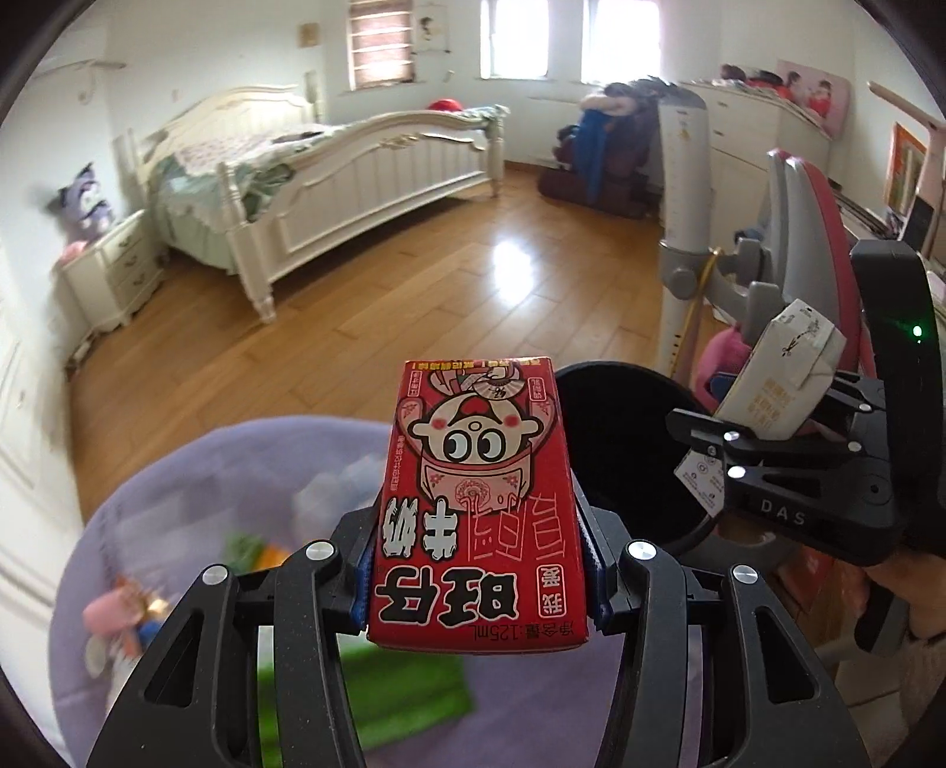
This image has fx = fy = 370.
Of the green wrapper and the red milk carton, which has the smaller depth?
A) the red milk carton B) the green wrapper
A) the red milk carton
